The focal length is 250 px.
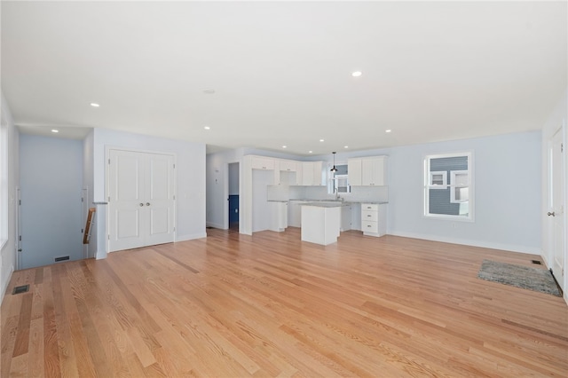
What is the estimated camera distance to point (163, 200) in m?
5.82

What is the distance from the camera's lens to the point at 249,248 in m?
5.47

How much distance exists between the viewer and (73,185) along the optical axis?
607cm

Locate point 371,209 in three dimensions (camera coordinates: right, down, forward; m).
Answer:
(2.37, 0.57, 6.76)

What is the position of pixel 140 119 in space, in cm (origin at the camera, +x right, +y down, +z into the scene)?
(-246, -120, 427)

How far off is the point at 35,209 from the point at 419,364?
7.68 meters

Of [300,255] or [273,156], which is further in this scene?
[273,156]

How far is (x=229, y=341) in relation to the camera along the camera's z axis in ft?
6.95

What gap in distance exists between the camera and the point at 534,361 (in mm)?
1887

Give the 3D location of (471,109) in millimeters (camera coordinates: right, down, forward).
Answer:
(2777, -1175, 3682)

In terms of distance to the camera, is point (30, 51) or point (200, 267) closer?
point (30, 51)

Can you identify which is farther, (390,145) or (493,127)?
(390,145)

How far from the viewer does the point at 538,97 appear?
320 cm

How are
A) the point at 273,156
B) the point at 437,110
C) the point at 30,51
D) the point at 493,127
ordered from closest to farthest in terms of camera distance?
the point at 30,51, the point at 437,110, the point at 493,127, the point at 273,156

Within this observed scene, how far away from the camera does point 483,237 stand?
559 cm

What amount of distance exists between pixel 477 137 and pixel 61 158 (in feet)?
31.7

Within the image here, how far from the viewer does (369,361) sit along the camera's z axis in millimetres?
1878

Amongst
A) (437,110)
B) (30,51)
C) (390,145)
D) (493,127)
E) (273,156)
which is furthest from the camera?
(273,156)

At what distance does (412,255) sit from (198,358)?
435 cm

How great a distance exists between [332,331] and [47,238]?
6873mm

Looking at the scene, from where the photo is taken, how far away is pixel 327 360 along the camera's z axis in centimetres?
188

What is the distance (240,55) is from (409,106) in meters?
2.56

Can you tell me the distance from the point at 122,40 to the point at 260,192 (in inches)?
231
